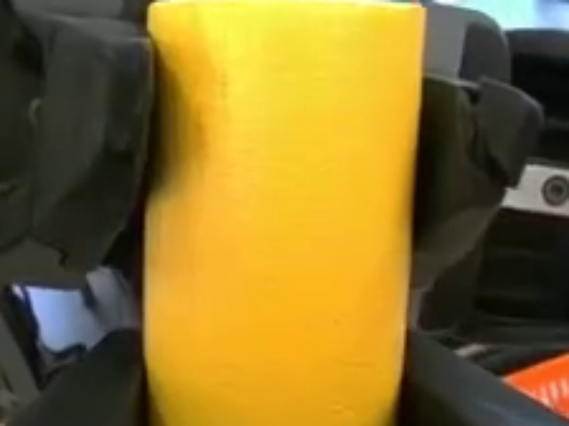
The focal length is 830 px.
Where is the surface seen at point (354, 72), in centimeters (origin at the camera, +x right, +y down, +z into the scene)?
(0.7, -1.4, 8.3)

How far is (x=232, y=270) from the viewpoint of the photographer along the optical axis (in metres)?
0.08

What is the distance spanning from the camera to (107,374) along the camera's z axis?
8.7cm

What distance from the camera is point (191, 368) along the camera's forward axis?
87 mm

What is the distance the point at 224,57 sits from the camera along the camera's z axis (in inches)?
3.20

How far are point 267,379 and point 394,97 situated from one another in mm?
32

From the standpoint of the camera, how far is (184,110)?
3.30 inches

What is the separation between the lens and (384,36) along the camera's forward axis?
0.08m

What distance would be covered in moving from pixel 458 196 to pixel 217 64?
0.098 feet

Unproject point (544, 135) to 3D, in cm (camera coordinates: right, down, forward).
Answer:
(5.0, -1.5, 16.7)

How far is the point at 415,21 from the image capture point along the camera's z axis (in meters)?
0.09

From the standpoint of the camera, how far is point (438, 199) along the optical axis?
0.304 ft

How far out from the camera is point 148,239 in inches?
3.60

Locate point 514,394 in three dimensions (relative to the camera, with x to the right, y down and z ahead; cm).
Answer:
(2.3, 1.9, 8.7)

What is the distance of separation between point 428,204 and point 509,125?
12 mm

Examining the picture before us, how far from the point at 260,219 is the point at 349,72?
0.02 meters

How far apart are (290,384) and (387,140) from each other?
27 mm
